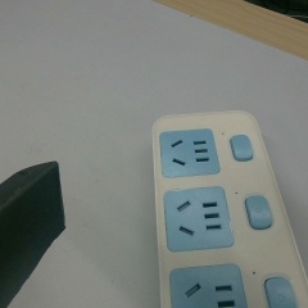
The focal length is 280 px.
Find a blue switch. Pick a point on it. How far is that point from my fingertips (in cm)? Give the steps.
Where the fingertips would meet: pixel (195, 169), depth: about 11.2 cm
Blue switch: pixel (258, 212), depth: about 14.9 cm
Forward = object depth - fingertip depth = 14.9 - 11.2 = 3.7 cm
Right of the fingertips: about 3.7 cm
Down from the fingertips: about 2.5 cm
Distance = sqrt(forward^2 + right^2 + down^2) = sqrt(3.7^2 + 3.7^2 + 2.5^2) = 5.8 cm
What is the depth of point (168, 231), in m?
0.145
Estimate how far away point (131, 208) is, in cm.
18.5
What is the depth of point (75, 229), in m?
0.177
